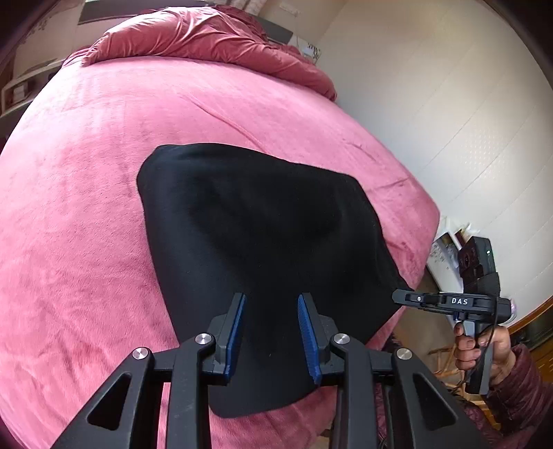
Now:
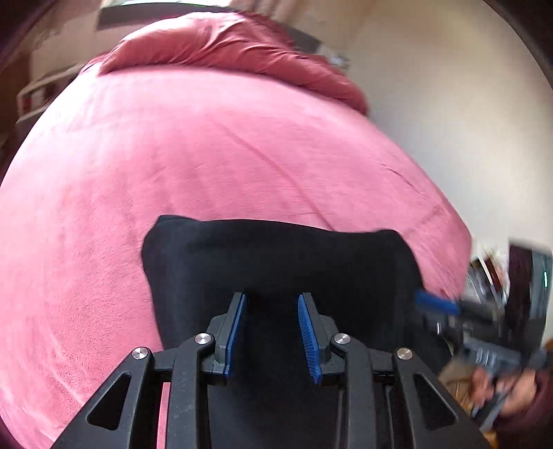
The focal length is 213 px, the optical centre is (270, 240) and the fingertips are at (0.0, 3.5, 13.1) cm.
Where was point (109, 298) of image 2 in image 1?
[104, 221]
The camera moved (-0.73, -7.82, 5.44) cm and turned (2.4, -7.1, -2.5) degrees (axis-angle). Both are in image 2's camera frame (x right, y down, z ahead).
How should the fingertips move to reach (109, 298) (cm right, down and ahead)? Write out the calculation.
Same point in image 1: (104, 221)
Lens distortion: too large to triangulate
Estimated depth ≈ 15.4 cm
Right of the camera ≈ -15.3 cm
Down from the camera ≈ 5.6 cm
Offset = (right, down, depth) − fingertips = (-15.3, 5.6, 15.4) − (0.0, 3.5, 13.1) = (-15.3, 2.1, 2.3) cm
Would the fingertips close on that exact spot? no
